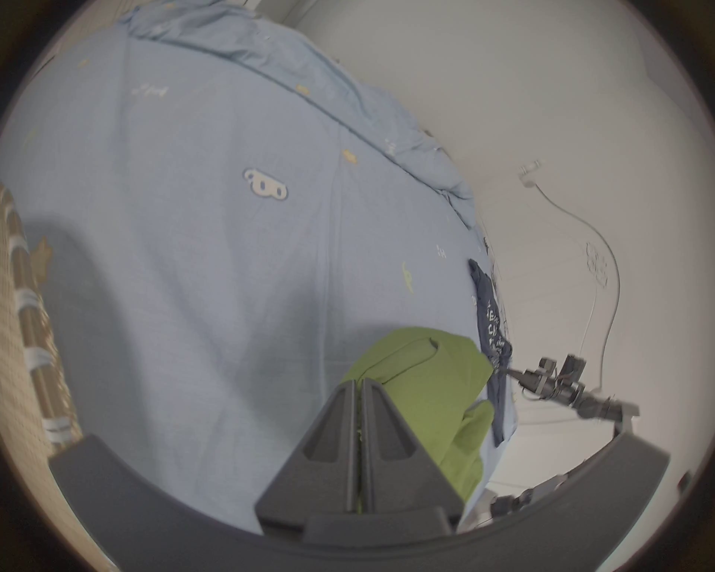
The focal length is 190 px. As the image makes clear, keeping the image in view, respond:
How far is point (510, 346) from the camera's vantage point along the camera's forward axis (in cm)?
63.4

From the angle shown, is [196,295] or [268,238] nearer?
[196,295]

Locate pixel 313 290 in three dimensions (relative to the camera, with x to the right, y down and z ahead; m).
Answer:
(-0.043, 0.004, 0.184)

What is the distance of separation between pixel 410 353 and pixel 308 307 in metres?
0.099

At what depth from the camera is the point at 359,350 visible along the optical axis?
0.199 m

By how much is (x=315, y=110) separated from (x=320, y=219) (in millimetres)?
264

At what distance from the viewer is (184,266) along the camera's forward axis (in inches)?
4.39

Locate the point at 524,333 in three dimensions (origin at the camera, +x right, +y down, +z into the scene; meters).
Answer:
(0.799, 0.226, 0.735)

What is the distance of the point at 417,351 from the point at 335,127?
1.310 ft

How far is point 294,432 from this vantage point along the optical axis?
13.0 centimetres

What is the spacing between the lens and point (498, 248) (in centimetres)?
93.5

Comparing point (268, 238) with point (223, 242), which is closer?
point (223, 242)

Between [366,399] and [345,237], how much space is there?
0.632 ft

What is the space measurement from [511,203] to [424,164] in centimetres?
82.3

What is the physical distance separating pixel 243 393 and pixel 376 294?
0.180m

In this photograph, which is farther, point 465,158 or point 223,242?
point 465,158

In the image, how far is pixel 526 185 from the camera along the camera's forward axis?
830mm

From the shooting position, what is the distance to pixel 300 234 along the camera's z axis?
0.191 meters

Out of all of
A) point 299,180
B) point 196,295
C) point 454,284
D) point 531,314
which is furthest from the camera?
point 531,314

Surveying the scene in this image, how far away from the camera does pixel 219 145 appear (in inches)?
5.77

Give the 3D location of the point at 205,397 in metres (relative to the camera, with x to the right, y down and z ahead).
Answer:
(-0.104, 0.075, 0.098)

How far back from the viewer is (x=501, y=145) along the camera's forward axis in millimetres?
1011

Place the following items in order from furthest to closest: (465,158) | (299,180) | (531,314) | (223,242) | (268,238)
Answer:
1. (465,158)
2. (531,314)
3. (299,180)
4. (268,238)
5. (223,242)
